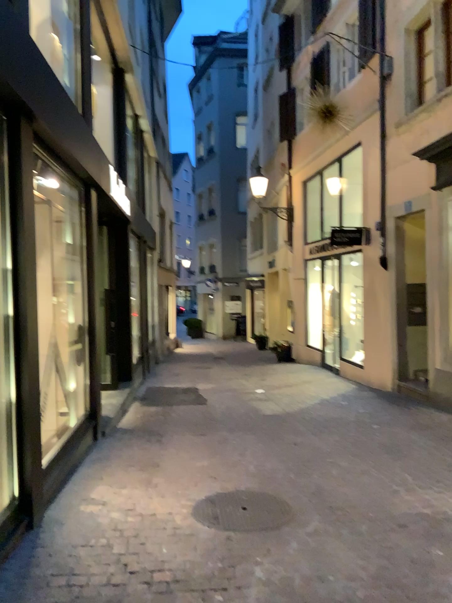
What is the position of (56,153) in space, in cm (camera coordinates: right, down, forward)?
(-128, -107, 379)

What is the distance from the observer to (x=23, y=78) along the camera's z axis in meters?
2.69

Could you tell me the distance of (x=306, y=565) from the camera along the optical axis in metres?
2.61

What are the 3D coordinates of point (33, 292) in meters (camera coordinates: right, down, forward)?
(-1.17, -0.02, 3.06)

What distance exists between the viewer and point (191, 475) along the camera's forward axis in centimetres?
404

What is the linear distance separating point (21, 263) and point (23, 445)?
1084 millimetres

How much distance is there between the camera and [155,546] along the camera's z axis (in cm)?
283

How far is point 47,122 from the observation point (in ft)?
10.7

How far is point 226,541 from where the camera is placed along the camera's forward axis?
286cm

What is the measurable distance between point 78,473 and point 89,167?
2452mm

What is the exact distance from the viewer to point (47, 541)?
2854 mm

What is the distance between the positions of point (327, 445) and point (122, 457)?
1.89m

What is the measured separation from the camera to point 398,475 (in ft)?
13.0

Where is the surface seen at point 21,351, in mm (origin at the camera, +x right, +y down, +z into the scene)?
(-1221, 336, 3000)

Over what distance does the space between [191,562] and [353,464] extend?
2050mm

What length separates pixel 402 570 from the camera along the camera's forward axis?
99.7 inches

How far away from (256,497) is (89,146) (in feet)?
9.60
